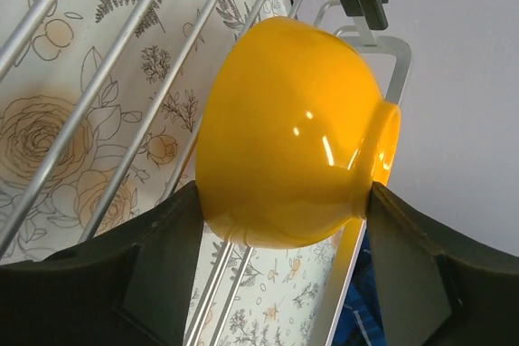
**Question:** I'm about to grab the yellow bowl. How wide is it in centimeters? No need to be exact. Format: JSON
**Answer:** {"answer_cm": 6}

